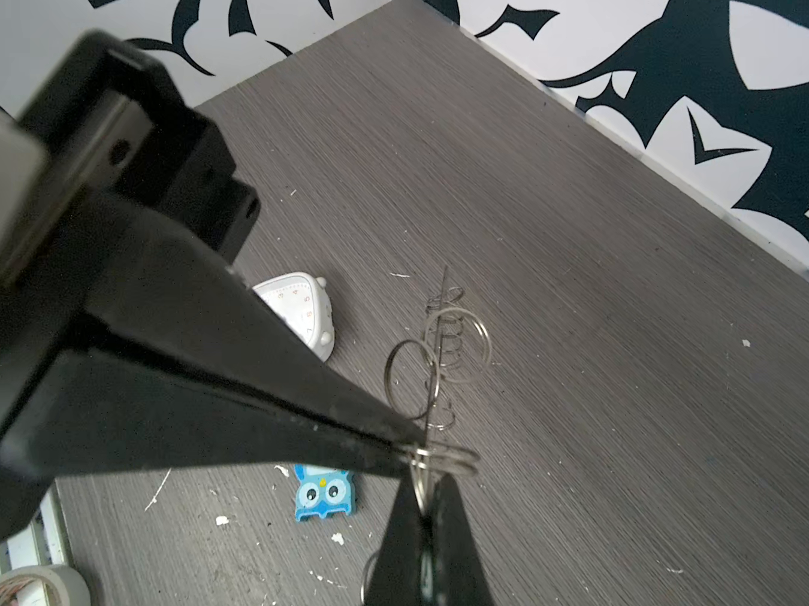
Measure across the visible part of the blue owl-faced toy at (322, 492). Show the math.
True size ≈ 4.8 cm
Edges: (297, 492), (352, 492)
Apparent size = 352 − 297 = 55 px
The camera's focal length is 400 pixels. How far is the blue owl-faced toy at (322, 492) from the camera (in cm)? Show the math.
Depth = focal length × true size / apparent size = 400 × 4.8 / 55 = 34.9 cm
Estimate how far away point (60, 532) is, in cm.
35.4
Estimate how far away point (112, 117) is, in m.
0.084
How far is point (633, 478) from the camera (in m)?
0.348
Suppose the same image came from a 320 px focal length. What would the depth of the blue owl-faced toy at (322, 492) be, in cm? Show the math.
Depth = focal length × true size / apparent size = 320 × 4.8 / 55 = 27.9 cm
